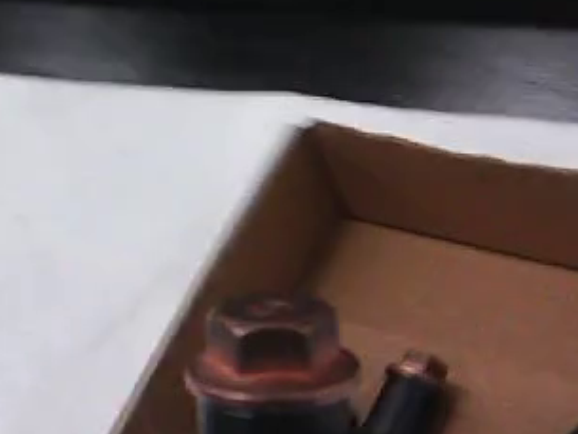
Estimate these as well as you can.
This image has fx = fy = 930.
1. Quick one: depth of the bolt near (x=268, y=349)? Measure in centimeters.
9.9 cm.
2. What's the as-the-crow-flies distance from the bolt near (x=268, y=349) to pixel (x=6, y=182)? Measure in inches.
15.9 in.
